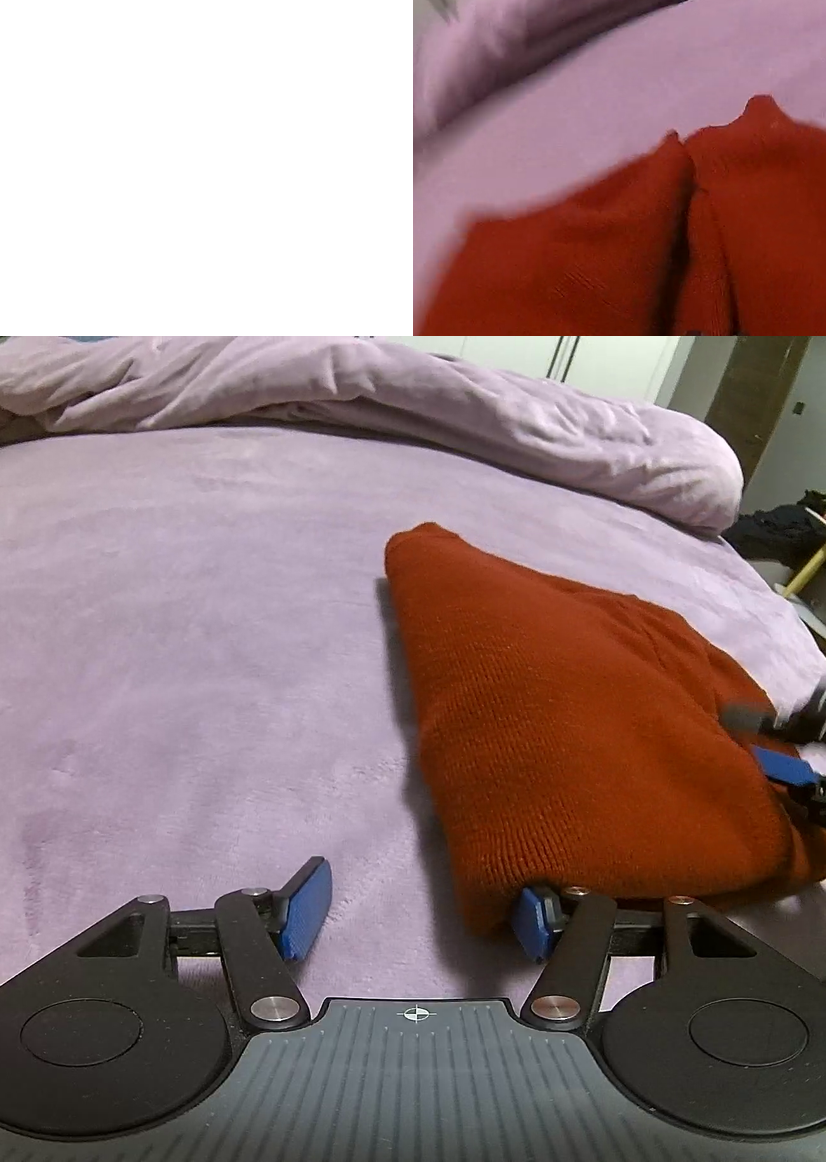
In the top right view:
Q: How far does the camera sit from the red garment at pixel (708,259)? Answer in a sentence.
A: From where the picture was taken, the red garment at pixel (708,259) is about 17 centimetres away.
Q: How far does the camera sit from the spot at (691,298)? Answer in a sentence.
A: From where the picture was taken, the spot at (691,298) is about 16 centimetres away.
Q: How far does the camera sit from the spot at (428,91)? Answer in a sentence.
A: From where the picture was taken, the spot at (428,91) is about 81 centimetres away.
